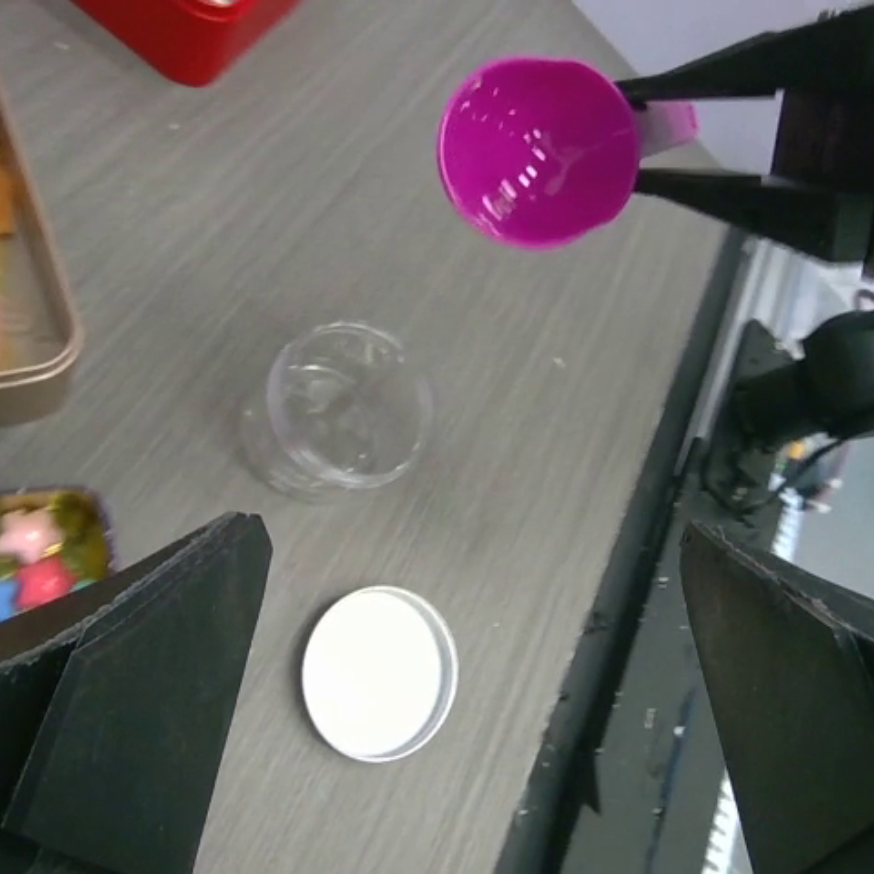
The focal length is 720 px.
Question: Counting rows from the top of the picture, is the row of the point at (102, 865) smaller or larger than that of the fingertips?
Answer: Larger

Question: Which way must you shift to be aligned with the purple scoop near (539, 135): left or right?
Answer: Right

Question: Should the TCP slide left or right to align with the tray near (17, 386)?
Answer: Left

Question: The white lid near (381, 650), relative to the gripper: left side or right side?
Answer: Left

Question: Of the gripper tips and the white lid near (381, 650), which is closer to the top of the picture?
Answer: The gripper tips

